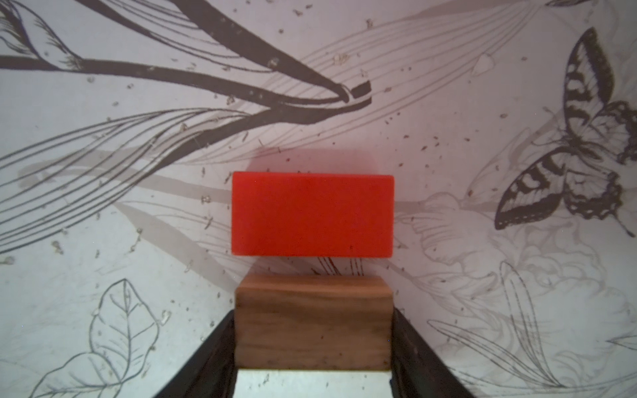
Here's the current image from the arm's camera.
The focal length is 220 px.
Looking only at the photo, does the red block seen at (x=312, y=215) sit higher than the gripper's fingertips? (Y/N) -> Y
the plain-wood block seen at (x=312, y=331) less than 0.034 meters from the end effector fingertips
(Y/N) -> Y
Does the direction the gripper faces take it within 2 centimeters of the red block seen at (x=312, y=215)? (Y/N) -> N
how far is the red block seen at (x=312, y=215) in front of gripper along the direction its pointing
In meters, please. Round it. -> 0.01
